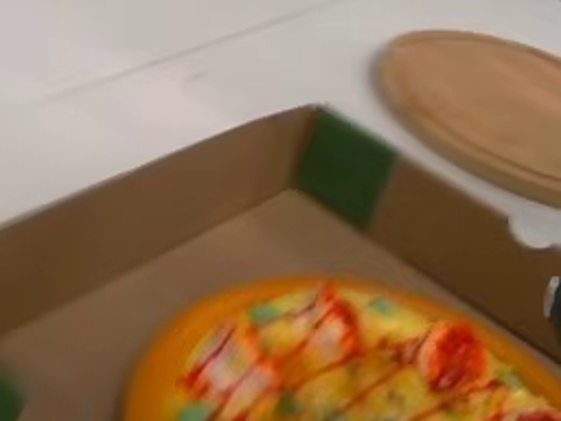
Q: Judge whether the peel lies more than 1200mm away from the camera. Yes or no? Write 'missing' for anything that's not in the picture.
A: No.
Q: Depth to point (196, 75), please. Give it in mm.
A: 474
